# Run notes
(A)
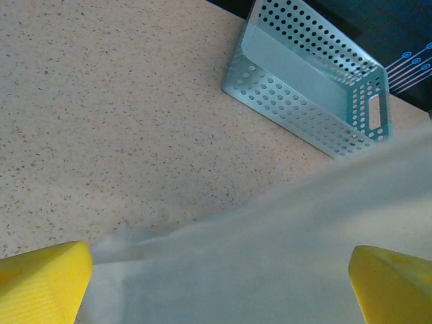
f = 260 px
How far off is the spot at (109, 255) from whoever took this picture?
10.2 in
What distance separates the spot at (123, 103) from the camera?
12.7 in
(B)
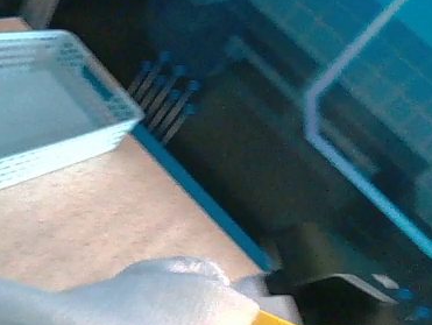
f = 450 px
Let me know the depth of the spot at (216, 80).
29.2 in
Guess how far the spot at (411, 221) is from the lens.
26.5 in
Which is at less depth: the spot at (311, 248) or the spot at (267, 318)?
the spot at (267, 318)
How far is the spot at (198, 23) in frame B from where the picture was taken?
28.5 in
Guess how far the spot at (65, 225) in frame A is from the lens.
9.9 in
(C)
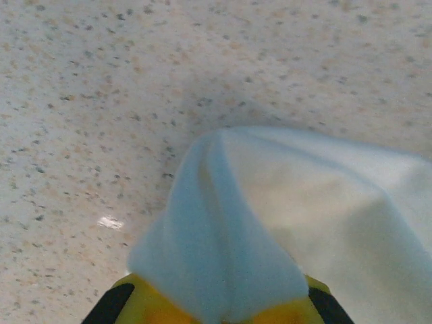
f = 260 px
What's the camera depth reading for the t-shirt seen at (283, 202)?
5.3 in
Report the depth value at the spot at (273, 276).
2.8 in
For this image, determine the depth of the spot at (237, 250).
3.3 in
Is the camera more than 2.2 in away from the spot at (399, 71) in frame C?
yes
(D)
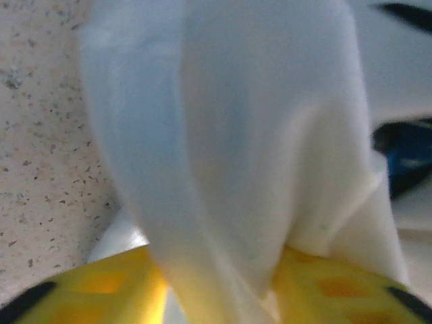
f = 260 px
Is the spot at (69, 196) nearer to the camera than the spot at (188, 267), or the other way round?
the spot at (188, 267)
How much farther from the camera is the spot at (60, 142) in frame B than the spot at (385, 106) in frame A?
3.2 in
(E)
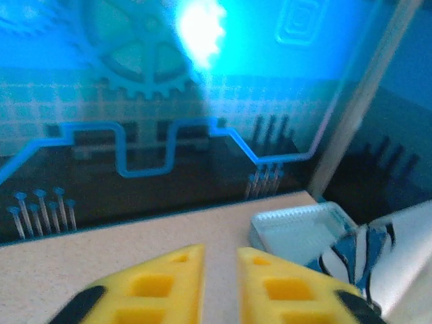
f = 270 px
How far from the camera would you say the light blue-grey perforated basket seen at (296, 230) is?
31.3 in
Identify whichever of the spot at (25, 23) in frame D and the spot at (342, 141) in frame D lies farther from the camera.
the spot at (25, 23) in frame D
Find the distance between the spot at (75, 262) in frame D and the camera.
5.9 in
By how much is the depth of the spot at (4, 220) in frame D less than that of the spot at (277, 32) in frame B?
21.4 in
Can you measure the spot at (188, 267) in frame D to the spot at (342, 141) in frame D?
2.1 in
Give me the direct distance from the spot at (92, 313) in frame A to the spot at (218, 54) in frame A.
15.2 in
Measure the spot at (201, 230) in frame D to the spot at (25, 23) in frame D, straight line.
5.2 in
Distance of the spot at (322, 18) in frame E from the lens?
23.8 in
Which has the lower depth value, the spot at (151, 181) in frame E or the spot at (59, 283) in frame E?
the spot at (59, 283) in frame E
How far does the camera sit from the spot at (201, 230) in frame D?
2.7 in
